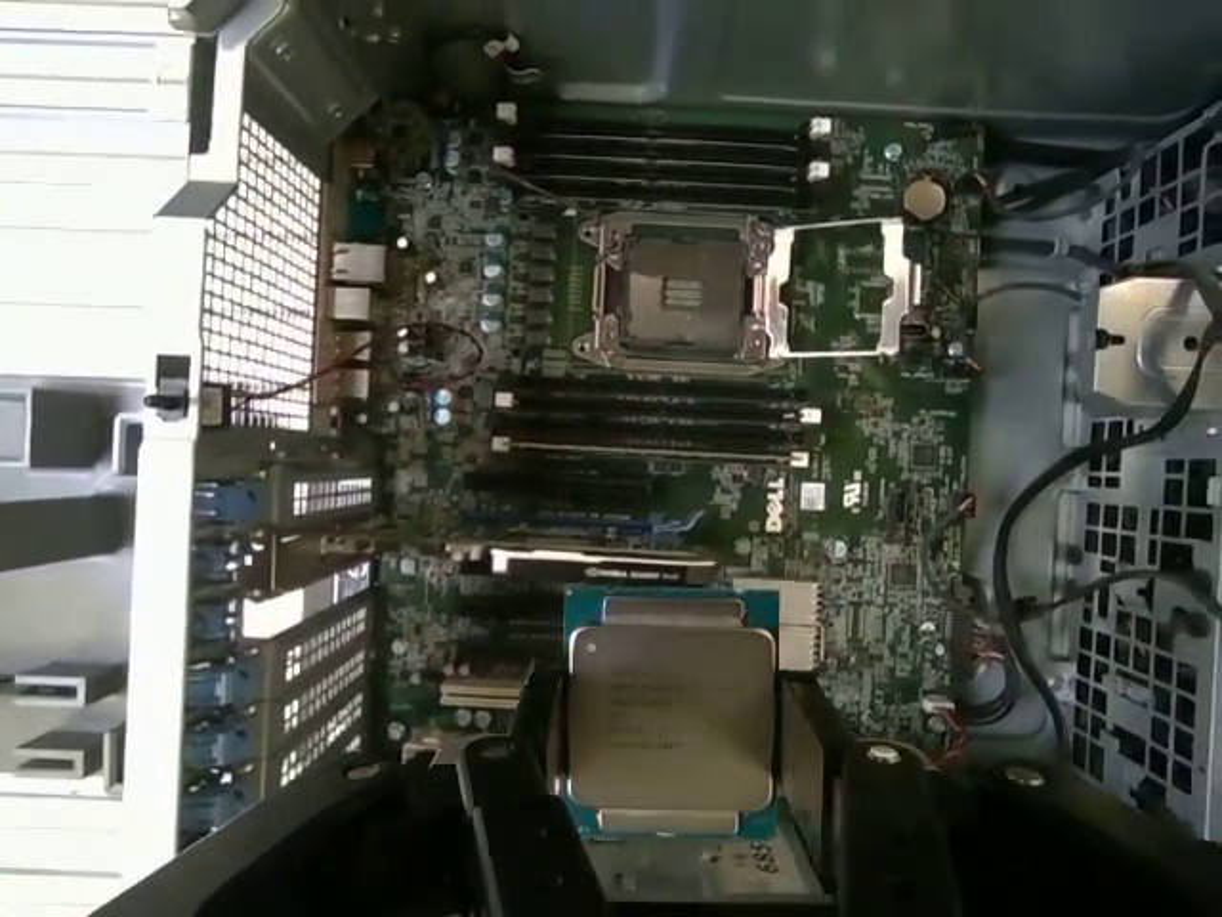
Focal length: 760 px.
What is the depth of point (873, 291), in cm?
36.6
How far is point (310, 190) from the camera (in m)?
0.321
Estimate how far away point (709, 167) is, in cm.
36.4
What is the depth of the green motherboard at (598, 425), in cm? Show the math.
Physical span ≈ 28.9 cm
Edge pixels: (374, 423), (966, 430)
Span in the image = √((966 − 374)² + (430 − 423)²) = 592 px
Depth = focal length × physical span / span in the image = 760 × 28.9 / 592 = 37.1 cm
